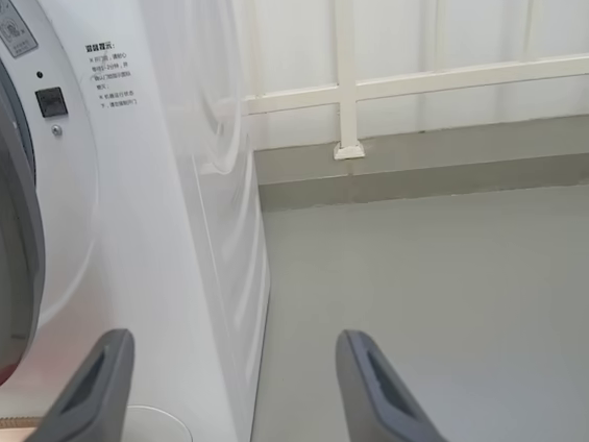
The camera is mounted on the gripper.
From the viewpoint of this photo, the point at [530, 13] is 1.091 m away.
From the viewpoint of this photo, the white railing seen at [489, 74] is 1.118 m away.
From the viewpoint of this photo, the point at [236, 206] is 0.591 m away.
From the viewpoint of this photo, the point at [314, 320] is 0.800 m away.
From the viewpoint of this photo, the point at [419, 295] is 0.839 m away.
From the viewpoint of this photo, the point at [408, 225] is 1.049 m away.
